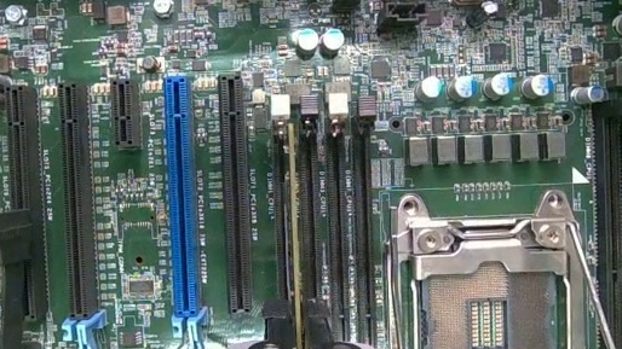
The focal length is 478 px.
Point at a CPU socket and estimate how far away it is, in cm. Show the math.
Location: (489, 316)
Edge pixels: (390, 301), (584, 299)
Size in pixels = √((584 − 390)² + (301 − 299)²) = 194 px
Actual size ≈ 7.6 cm
Distance = focal length × actual size ÷ size in pixels = 478 × 7.6 ÷ 194 = 18.7 cm
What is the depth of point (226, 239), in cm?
18.7
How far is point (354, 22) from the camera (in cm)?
18.6
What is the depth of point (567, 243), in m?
0.18
